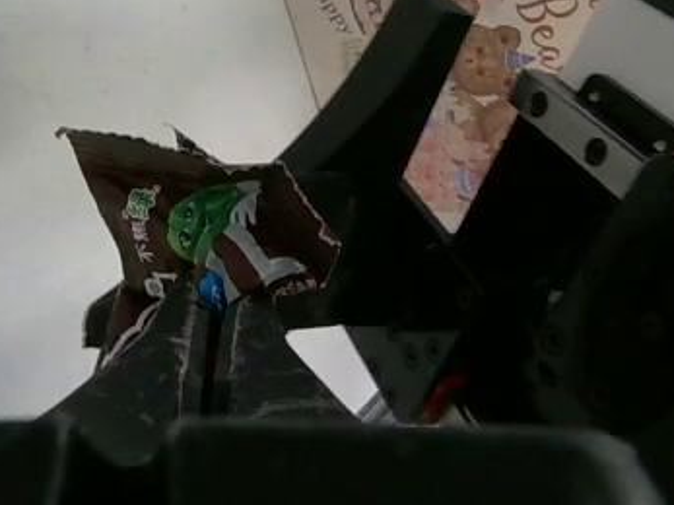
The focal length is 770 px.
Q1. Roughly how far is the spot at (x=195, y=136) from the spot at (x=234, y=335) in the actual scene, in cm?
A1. That's roughly 30.9 cm.

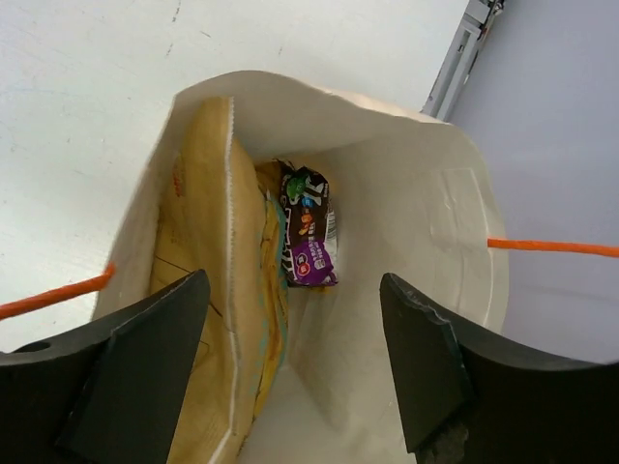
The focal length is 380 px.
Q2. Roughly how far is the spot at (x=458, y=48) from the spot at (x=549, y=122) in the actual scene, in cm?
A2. That's roughly 18.7 cm.

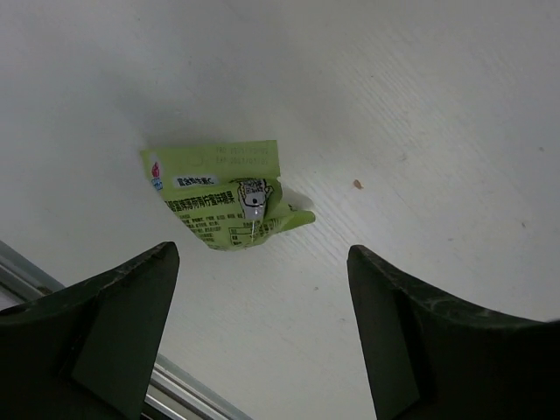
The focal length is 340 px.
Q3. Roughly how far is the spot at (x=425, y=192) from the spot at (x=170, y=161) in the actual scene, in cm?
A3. That's roughly 14.9 cm.

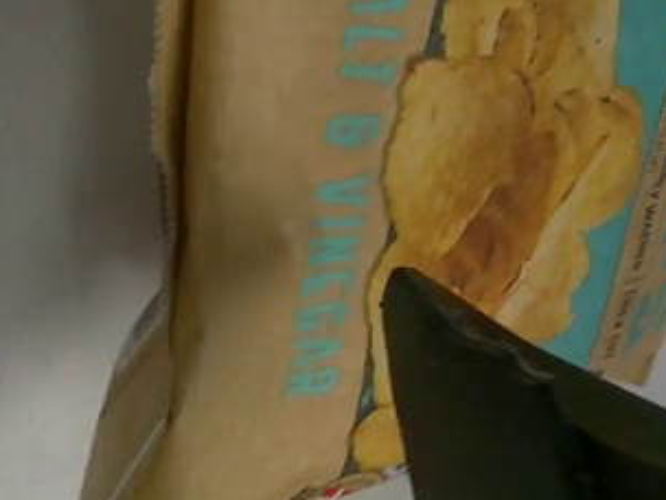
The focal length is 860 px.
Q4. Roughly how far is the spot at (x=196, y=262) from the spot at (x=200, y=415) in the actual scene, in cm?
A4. That's roughly 3.2 cm.

